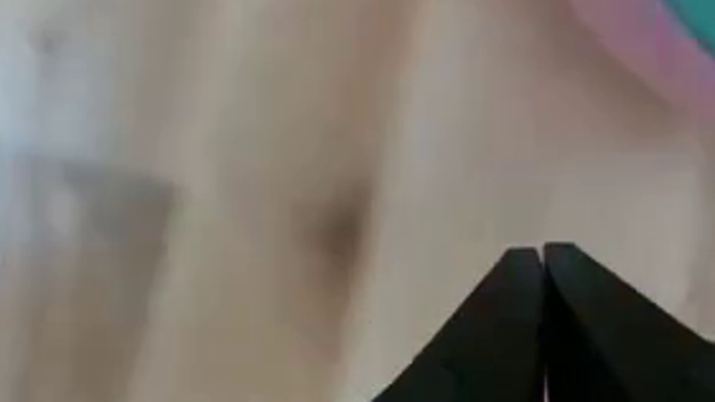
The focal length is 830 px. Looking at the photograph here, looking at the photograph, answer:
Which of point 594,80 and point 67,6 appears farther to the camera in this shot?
point 594,80

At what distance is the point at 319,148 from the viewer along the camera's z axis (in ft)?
0.64

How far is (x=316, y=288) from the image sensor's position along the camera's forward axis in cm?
19.3

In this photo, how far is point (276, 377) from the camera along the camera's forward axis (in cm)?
19.1

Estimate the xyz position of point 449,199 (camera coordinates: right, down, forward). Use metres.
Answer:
(0.023, 0.000, 0.200)

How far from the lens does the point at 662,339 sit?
0.07 meters

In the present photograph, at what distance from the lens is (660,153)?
8.30 inches

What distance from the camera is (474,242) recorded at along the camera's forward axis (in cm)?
20.1

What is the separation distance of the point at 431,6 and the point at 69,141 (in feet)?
0.29

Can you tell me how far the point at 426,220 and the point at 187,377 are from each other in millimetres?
64

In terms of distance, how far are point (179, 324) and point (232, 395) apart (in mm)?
20

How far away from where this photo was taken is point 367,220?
0.641 ft

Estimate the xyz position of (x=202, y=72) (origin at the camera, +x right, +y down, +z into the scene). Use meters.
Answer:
(-0.034, -0.029, 0.188)

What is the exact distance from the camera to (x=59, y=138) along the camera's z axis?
18.3cm

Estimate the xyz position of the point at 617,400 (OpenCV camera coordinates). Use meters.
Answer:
(0.022, 0.017, 0.069)

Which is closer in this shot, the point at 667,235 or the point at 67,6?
the point at 67,6

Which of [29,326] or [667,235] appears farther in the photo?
[667,235]

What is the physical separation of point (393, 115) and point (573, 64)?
0.05 m

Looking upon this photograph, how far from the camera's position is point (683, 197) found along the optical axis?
21.2 cm

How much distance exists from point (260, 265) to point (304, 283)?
1.1 cm

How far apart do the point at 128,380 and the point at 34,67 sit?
2.73 inches
